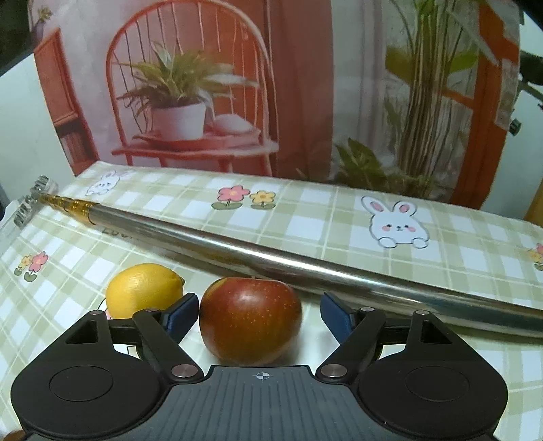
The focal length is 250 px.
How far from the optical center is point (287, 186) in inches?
12.85

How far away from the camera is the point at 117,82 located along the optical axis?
0.450 meters

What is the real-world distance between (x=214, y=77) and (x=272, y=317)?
468mm

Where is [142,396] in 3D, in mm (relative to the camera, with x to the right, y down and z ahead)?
(-26, 35, 43)

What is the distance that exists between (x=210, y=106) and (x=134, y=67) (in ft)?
0.702

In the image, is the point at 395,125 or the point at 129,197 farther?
the point at 395,125

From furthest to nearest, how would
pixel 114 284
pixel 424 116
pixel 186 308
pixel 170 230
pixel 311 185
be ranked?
pixel 424 116, pixel 311 185, pixel 170 230, pixel 114 284, pixel 186 308

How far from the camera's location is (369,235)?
245 mm

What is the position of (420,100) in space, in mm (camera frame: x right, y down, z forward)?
(288, -245, 340)

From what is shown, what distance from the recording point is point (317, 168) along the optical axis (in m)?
0.515

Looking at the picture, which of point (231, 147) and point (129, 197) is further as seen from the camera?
point (231, 147)

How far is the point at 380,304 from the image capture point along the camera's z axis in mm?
171

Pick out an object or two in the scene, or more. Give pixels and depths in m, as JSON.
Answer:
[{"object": "long steel pole", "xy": [271, 254], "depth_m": 0.202}, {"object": "yellow lemon", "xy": [144, 288], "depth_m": 0.162}, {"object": "red apple", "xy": [250, 319], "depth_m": 0.125}]

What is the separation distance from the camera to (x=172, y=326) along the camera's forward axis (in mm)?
98

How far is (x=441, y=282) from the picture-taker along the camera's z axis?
0.190 m

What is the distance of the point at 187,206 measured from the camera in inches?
12.18

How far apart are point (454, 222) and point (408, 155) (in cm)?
23.4
